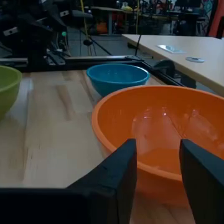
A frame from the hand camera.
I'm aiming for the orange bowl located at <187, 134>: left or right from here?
right
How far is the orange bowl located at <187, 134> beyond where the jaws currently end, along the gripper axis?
20.0 cm
